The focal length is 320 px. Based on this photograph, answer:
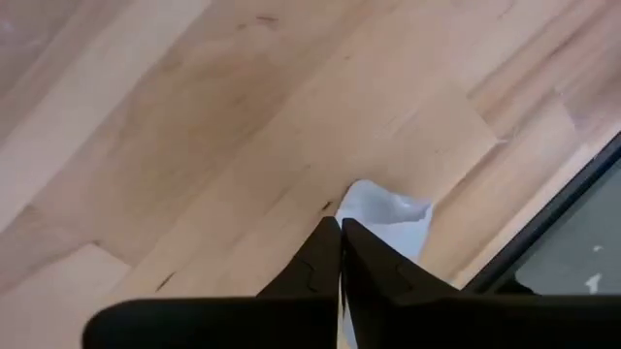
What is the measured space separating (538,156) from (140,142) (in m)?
0.20

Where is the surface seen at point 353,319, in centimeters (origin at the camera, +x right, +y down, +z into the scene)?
(1.1, 3.7, 8.3)

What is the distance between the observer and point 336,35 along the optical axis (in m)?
0.13

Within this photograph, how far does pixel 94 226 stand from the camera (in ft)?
0.41

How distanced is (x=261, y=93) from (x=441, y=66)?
0.08 m

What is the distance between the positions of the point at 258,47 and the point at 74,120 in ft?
0.24

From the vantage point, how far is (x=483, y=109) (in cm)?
15.6

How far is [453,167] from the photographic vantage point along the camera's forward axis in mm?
161

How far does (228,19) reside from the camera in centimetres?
11.6

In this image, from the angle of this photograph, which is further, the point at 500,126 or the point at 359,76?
the point at 500,126

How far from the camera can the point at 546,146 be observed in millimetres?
174

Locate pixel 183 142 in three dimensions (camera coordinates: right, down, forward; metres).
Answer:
(-0.051, -0.014, 0.124)

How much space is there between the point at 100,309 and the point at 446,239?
0.17m

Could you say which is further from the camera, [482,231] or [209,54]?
[482,231]

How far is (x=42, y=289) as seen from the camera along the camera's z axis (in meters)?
0.12

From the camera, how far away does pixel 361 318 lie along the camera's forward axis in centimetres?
7.5

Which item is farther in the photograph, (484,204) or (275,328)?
(484,204)

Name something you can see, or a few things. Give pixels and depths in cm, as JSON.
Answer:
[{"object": "small crumpled white paper scrap", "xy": [389, 215], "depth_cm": 15.5}]
